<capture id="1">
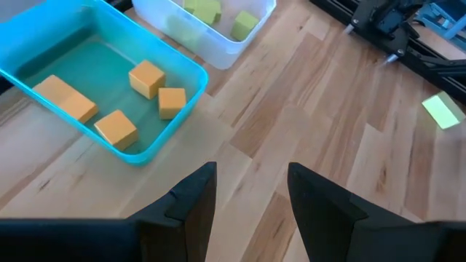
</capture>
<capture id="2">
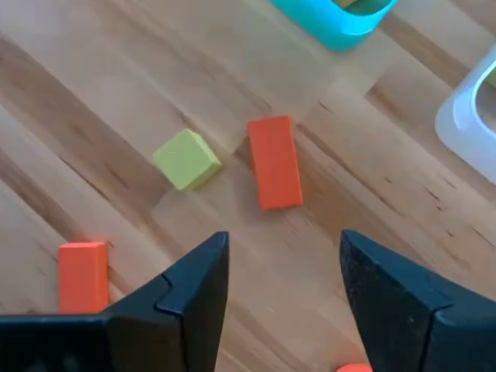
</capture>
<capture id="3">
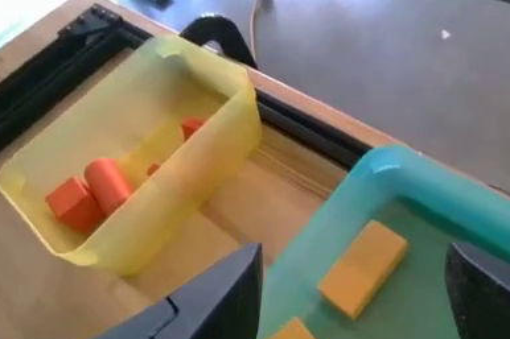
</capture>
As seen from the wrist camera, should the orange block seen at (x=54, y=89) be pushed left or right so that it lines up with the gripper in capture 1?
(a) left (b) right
b
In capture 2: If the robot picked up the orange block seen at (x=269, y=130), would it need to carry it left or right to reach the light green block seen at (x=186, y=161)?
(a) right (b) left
b
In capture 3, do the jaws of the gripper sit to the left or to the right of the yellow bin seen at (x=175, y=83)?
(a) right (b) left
a
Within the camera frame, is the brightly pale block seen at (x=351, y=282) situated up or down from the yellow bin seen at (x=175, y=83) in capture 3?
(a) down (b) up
a
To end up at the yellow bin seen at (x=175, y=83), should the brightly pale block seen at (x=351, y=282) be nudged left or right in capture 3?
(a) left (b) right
a
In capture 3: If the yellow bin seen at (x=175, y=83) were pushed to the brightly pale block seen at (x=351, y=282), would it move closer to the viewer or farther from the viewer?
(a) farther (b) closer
b
